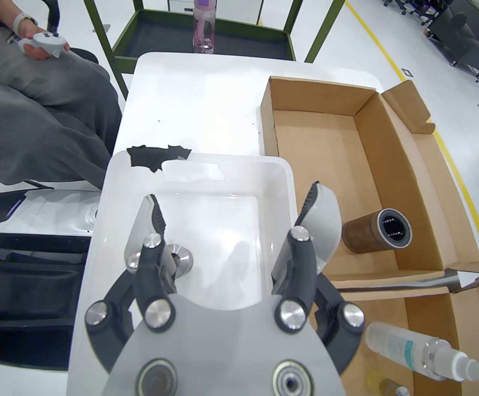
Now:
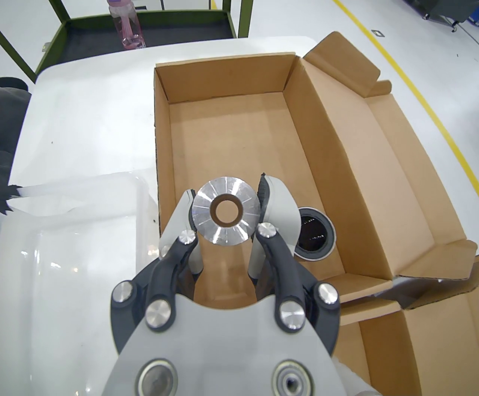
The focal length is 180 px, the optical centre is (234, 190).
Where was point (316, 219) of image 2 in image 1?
[397, 219]
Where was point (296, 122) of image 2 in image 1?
[364, 143]
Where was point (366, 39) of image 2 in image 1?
[397, 76]
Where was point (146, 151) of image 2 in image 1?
[243, 144]
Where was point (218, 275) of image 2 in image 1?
hidden
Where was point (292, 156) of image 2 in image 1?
[360, 170]
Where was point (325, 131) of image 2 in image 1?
[396, 155]
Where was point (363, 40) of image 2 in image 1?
[392, 77]
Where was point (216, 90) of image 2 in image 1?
[304, 105]
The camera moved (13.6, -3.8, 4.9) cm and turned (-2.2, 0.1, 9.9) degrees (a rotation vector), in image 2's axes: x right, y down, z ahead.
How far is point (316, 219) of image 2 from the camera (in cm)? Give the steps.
In image 1: (397, 219)
Lens distortion: too large to triangulate
Estimated depth ≈ 17.5 cm
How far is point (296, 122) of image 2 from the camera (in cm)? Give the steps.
In image 1: (364, 143)
Lens distortion: too large to triangulate
Estimated depth ≈ 29.0 cm
